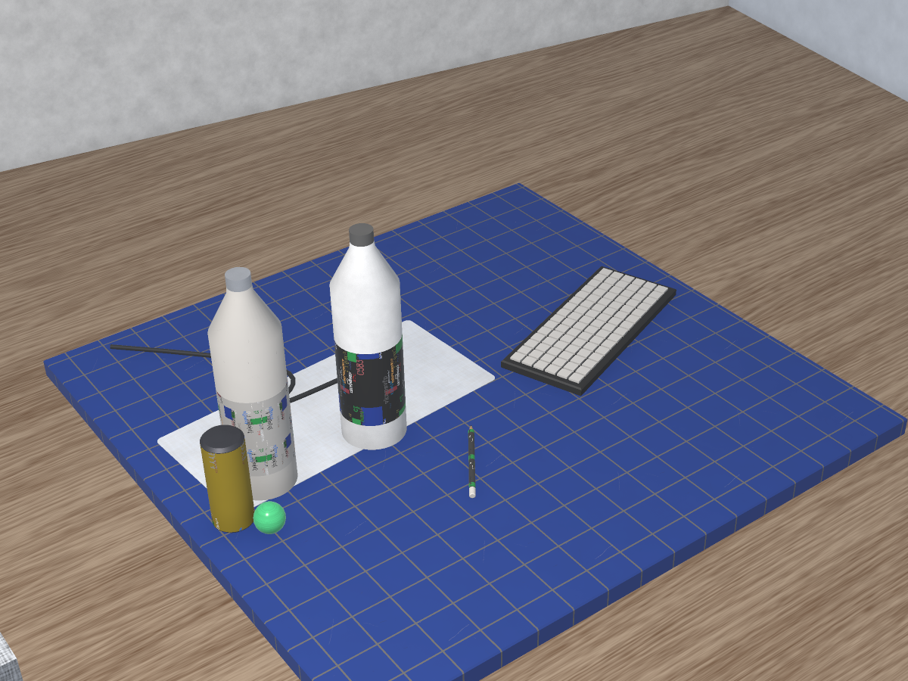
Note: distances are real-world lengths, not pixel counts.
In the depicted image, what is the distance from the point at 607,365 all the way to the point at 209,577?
102.2 centimetres

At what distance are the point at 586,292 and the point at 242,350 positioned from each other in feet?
2.198

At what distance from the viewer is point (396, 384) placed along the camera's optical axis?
1.795 m

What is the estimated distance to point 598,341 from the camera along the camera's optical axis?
2002mm

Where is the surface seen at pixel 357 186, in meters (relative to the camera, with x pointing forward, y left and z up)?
(3.869, 0.269, 0.429)

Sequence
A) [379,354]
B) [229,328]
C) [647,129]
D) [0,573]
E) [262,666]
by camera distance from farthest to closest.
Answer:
[647,129] > [0,573] > [262,666] > [379,354] > [229,328]

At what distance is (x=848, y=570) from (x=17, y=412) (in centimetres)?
177.7

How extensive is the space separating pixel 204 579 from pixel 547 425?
100.7 cm

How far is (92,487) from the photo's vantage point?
2.835 meters

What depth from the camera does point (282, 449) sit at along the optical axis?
68.09 inches

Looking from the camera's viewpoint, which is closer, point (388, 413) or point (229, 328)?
point (229, 328)

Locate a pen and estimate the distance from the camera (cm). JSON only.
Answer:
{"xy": [471, 463], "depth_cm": 179.7}

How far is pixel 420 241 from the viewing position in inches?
89.60

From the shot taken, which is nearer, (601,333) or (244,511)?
(244,511)

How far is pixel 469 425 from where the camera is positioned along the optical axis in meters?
1.875

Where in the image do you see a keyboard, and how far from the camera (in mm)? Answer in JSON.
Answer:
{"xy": [589, 330], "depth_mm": 2026}

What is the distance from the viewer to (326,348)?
2.030 metres

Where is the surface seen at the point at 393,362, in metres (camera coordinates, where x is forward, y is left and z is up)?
(1.771, 0.078, -0.028)

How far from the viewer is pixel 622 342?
2.005 m
